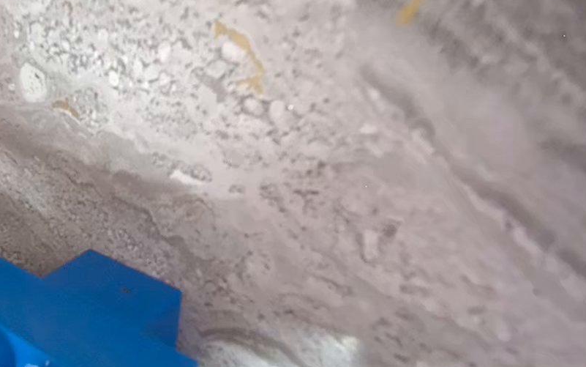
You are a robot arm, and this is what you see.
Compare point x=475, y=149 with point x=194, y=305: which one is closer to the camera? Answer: Point x=475, y=149, it seems.
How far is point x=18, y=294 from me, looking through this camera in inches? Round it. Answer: Roughly 4 inches.
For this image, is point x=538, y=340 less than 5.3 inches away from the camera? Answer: Yep.
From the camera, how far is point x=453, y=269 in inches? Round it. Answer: It's roughly 4 inches from the lens.
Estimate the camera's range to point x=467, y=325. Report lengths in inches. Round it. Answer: Somewhere near 4 inches.
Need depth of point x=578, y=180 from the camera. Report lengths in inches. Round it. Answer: I'd estimate 4 inches.
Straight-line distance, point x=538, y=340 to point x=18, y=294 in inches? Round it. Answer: About 4 inches, straight-line.
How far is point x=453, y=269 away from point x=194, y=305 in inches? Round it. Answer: roughly 2 inches
